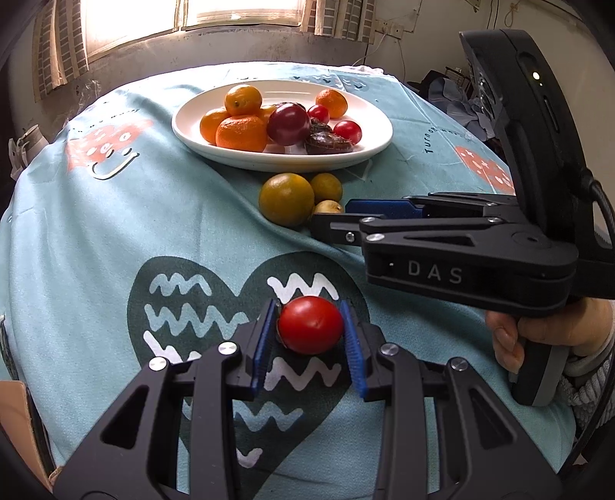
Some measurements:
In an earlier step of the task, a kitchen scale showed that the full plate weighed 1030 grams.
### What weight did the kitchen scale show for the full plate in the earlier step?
The kitchen scale showed a weight of 1030 grams.

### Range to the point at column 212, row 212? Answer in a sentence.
The depth of the point at column 212, row 212 is 17.0 cm.

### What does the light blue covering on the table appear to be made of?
The covering appears to be made of fabric.

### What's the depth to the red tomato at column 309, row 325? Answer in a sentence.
The scene depth at the red tomato at column 309, row 325 is 10.3 cm.

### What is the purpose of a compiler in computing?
A compiler translates source code into another form, usually machine code, that a computer can execute.

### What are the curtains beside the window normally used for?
Curtains are normally used to block light and provide privacy.

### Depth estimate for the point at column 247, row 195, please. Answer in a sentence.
By my estimate, the point at column 247, row 195 is 17.9 cm from the camera.

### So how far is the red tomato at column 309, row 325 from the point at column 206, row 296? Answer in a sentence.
The vector from the red tomato at column 309, row 325 to the point at column 206, row 296 has a length of 6.6 cm.

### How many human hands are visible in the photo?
One hand.

